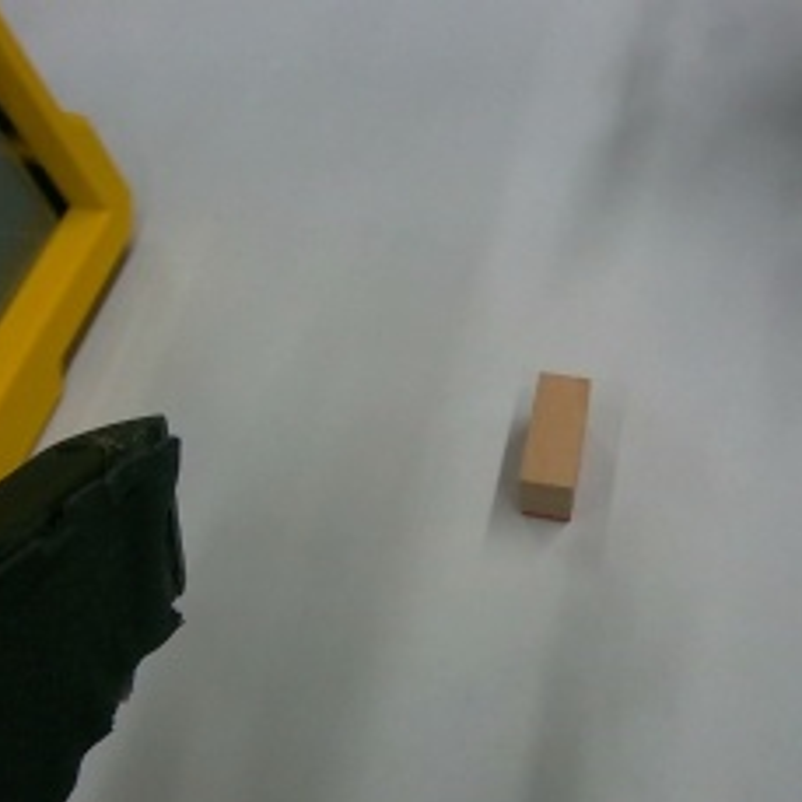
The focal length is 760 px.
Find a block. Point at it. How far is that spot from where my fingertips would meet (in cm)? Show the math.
Where the fingertips would meet: pixel (544, 471), depth ≈ 11.4 cm
Block: pixel (555, 446), depth ≈ 20.7 cm
Ahead = object depth - fingertip depth = 20.7 - 11.4 = 9.3 cm
Right of the fingertips ≈ 1.1 cm
Down from the fingertips ≈ -0.1 cm
Distance = sqrt(ahead^2 + right^2 + down^2) = sqrt(9.3^2 + 1.1^2 + (-0.1)^2) = 9.4 cm
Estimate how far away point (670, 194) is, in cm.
28.5
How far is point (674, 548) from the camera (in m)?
0.217
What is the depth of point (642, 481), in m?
0.228
